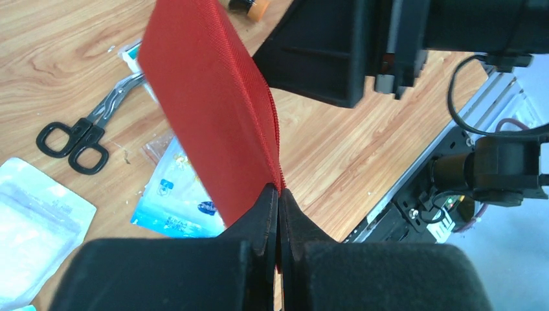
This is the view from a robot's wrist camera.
How much farther into the scene does point [535, 237] lie than point [139, 198]?
Answer:
Just about 9.4 inches.
Point [248, 183] is how far from the camera?
Answer:
Close to 6.4 inches.
Could you estimate how far point [535, 60] is from the camera?
Answer:
20.7 inches from the camera.
Point [190, 229] and point [196, 88]: which of them is farther from the lens?
Answer:
Point [190, 229] is further.
the camera and point [373, 100] less than 9 inches apart?
Answer:
no
How distant is point [248, 183] from point [139, 198]?
Answer:
I'd say 7.3 inches.
